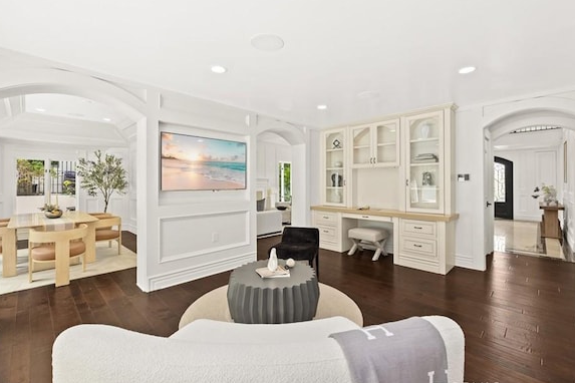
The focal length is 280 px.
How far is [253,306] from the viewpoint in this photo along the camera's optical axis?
184 cm

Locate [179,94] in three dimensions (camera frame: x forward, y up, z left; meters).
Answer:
(3.46, 1.22, 1.36)

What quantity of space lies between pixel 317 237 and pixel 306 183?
1.78 m

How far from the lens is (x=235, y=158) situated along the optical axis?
4149 millimetres

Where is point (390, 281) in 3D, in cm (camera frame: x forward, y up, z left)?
(357, -115, -133)

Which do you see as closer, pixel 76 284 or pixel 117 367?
pixel 117 367

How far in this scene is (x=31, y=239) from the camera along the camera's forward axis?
11.1 ft

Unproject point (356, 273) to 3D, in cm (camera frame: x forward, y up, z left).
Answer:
(390, -114, -97)

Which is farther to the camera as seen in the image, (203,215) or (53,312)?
(203,215)

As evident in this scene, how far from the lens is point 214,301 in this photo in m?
2.18

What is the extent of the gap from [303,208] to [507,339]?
11.7 ft

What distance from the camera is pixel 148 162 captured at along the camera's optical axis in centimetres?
328

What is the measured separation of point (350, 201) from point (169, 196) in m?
3.10

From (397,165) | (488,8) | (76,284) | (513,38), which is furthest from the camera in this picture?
(397,165)

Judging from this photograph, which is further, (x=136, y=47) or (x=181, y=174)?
(x=181, y=174)

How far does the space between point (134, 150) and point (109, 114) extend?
45.8 inches

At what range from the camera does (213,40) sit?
7.13ft

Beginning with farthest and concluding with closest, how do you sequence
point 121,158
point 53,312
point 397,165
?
1. point 121,158
2. point 397,165
3. point 53,312

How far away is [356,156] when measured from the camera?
5.12 metres

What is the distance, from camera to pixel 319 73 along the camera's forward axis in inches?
112

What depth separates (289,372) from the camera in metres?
0.69

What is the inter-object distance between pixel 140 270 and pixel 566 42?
186 inches

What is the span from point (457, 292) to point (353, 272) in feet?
4.13
